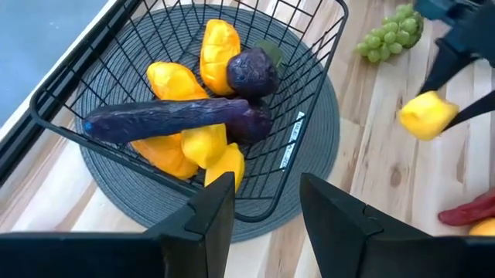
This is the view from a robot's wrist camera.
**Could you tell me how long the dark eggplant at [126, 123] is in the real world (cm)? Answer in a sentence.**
Taking its longest dimension, the dark eggplant at [126, 123] measures about 16.3 centimeters.

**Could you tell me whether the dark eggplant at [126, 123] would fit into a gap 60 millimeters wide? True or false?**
true

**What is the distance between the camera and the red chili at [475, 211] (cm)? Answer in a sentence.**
The estimated depth of the red chili at [475, 211] from the camera is 34.6 centimeters.

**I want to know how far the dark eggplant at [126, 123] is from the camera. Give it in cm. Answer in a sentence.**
The depth of the dark eggplant at [126, 123] is 24.4 centimeters.

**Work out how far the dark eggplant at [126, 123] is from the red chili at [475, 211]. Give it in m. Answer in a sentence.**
The actual distance between the dark eggplant at [126, 123] and the red chili at [475, 211] is close to 0.462 meters.

